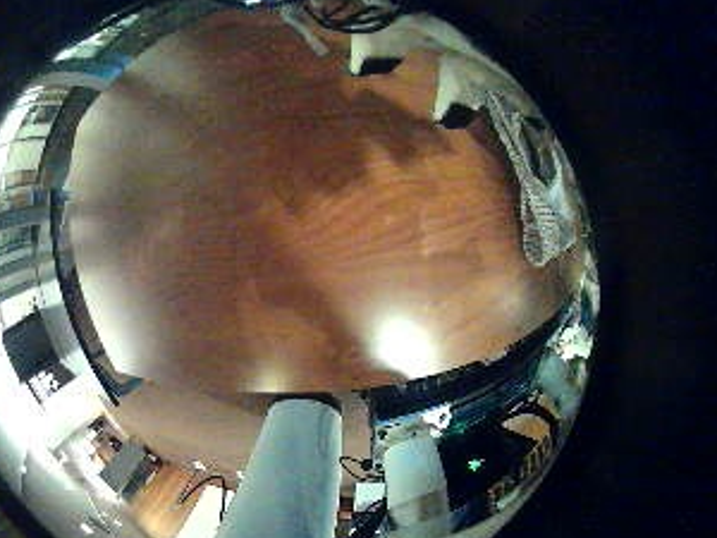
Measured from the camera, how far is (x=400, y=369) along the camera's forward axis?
6.03 inches

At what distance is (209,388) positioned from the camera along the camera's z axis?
0.123 m

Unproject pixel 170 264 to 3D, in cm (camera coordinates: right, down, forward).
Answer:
(-15.9, -1.1, 9.9)

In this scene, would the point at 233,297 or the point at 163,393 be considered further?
the point at 163,393

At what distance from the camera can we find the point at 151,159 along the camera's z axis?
0.256 feet

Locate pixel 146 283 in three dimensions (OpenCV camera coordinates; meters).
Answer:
(-0.204, 0.006, 0.093)

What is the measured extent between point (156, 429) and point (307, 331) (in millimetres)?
3267

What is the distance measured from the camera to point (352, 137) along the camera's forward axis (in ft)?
0.384

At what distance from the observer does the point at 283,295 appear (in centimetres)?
12.4

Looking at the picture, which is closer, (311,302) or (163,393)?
(311,302)

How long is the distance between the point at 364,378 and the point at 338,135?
0.640 ft

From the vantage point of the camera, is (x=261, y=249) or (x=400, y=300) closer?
(x=261, y=249)

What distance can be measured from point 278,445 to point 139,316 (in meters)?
0.891

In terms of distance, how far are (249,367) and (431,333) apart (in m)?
0.165

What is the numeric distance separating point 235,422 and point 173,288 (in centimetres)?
174.0

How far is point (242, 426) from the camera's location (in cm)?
95.0

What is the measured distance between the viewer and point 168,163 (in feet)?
0.280

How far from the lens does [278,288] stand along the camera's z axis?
122 millimetres

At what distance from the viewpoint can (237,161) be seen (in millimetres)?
102

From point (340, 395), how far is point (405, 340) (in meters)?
1.117

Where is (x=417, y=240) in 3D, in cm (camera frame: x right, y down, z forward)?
(4.3, -2.1, 13.6)
